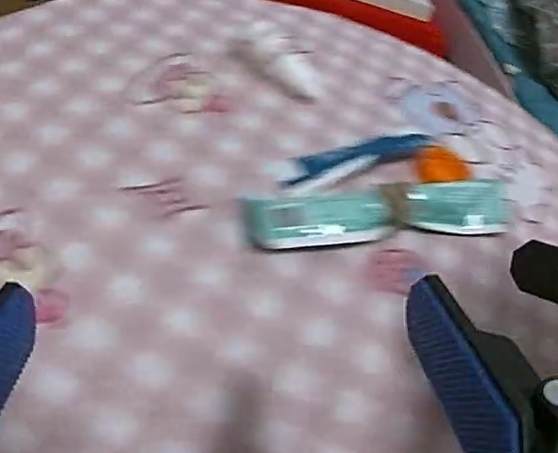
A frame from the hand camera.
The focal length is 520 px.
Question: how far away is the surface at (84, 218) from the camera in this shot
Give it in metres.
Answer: That's 0.203 metres.

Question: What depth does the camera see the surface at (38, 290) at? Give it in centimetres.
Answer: Somewhere near 17.8 centimetres.

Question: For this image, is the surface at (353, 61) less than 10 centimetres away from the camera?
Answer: no

